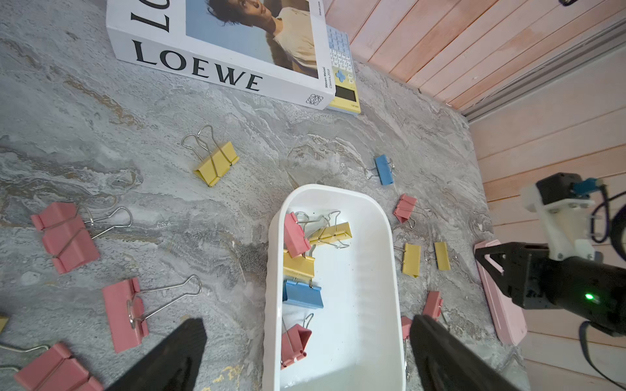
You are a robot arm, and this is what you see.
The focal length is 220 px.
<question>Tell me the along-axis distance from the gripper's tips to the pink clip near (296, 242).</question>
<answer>About 15.2 cm.</answer>
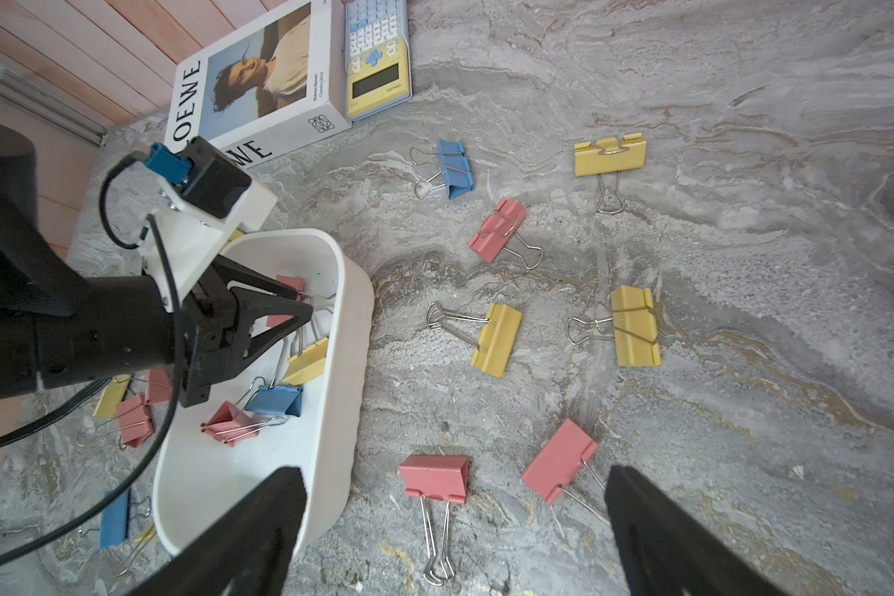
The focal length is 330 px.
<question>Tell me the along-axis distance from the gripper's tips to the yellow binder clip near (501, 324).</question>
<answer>About 15.5 cm.</answer>
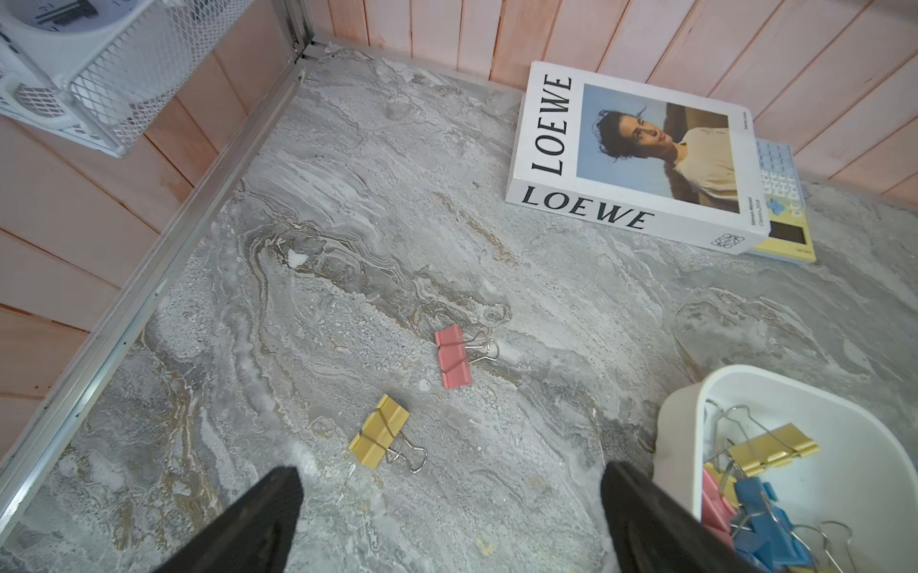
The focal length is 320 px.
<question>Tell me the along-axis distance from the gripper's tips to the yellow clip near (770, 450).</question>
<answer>About 11.0 cm.</answer>
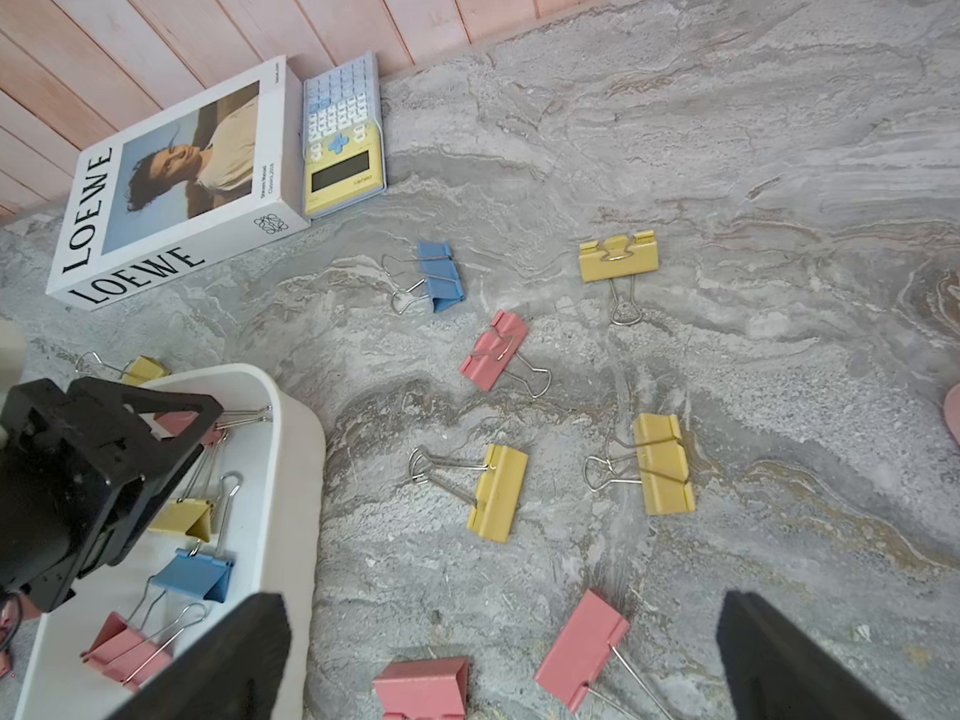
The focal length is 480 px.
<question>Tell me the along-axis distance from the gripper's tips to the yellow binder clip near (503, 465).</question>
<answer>About 16.6 cm.</answer>
